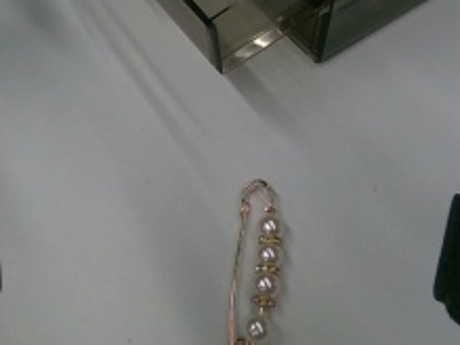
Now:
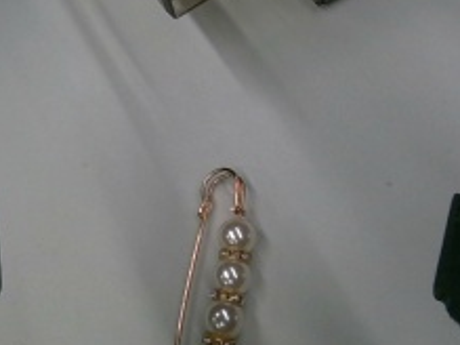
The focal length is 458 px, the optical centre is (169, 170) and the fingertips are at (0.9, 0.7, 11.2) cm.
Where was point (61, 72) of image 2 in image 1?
[121, 112]
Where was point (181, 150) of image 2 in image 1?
[222, 168]
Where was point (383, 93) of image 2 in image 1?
[370, 126]
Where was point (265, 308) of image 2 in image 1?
[294, 280]
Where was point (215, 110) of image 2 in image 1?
[245, 139]
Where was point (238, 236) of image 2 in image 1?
[272, 227]
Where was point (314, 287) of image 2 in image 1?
[329, 262]
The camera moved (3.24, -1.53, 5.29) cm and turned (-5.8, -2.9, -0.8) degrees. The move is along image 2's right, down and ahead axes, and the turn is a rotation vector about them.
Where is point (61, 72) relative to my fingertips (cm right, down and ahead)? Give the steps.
In image 1: (121, 112)
Lens distortion: small
Corrected for the turn = (121, 112) rotated by (5.8, 2.9, 0.8) degrees = (145, 64)
Parallax in x = 145 − 61 = 84 px
Pixels from centre = 145 − 169 = -24 px
Depth = (focal length × move right − pixels from centre × move ahead) ÷ parallax = (458 × 3.24 − (-24) × 5.29) ÷ 84 = (1483.92 − (-126.96)) ÷ 84 = 1610.88 ÷ 84 = 19.2 cm
Right of the camera = (x − centre x) × depth ÷ focal length = (61 − 169) × 19.2 ÷ 458 = -4.5 cm
Down from the camera = (y − centre y) × depth ÷ focal length = (72 − 170) × 19.2 ÷ 458 = -4.1 cm
From the fingertips = (right, down, depth) − fingertips = (-4.5, -4.1, 19.2) − (0.9, 0.7, 11.2) = (-5.4, -4.8, 8.0) cm
Between the fingers? no
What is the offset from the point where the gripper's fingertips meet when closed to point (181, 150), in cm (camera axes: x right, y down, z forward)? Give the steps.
In image 1: (222, 168)
Lens distortion: small
Corrected for the turn = (222, 168) rotated by (5.8, 2.9, 0.8) degrees = (246, 122)
Parallax in x = 246 − 181 = 65 px
Pixels from centre = 246 − 169 = 77 px
Depth = (focal length × move right − pixels from centre × move ahead) ÷ parallax = (458 × 3.24 − 77 × 5.29) ÷ 65 = (1483.92 − 407.33) ÷ 65 = 1076.59 ÷ 65 = 16.6 cm
Right of the camera = (x − centre x) × depth ÷ focal length = (181 − 169) × 16.6 ÷ 458 = 0.4 cm
Down from the camera = (y − centre y) × depth ÷ focal length = (150 − 170) × 16.6 ÷ 458 = -0.7 cm
From the fingertips = (right, down, depth) − fingertips = (0.4, -0.7, 16.6) − (0.9, 0.7, 11.2) = (-0.5, -1.4, 5.4) cm
Between the fingers? no
